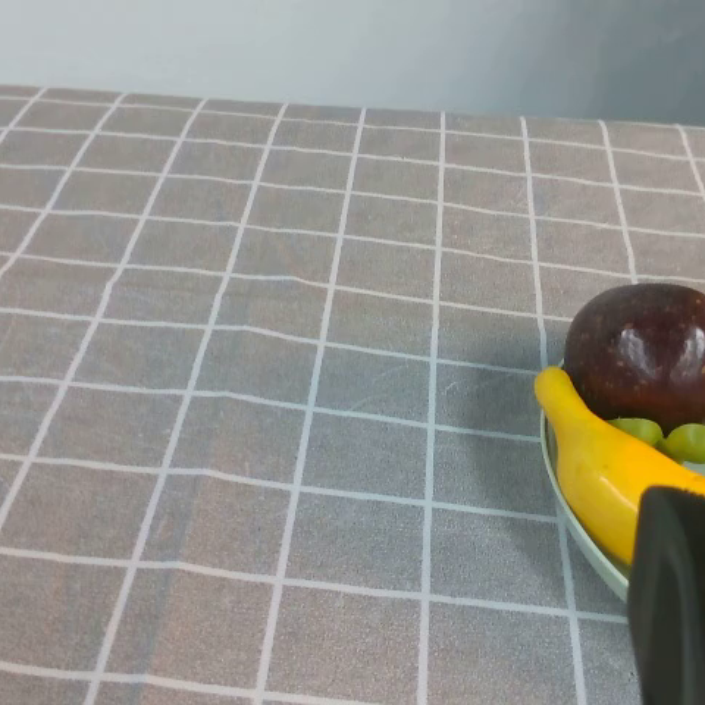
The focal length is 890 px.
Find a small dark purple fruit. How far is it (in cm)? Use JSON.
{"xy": [655, 351], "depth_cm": 30.7}
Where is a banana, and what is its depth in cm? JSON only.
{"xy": [605, 469], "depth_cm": 28.6}
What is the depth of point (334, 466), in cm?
32.8
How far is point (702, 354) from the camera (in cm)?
30.7
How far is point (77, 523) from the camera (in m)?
0.302
